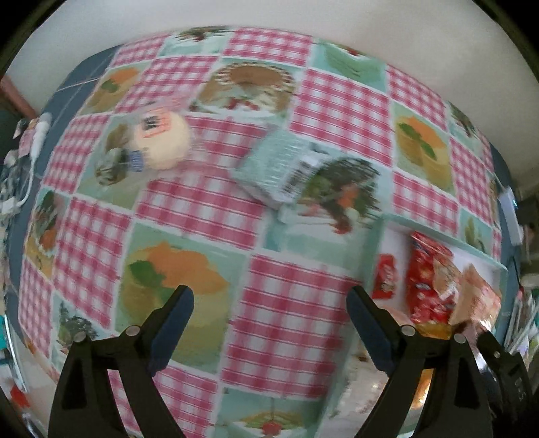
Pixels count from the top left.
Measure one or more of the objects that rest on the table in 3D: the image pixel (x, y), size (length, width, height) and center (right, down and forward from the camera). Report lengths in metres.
1. plastic wrapped bun: [163, 143]; [0.116, 0.065, 0.047]; [-0.110, -0.099, 0.171] m

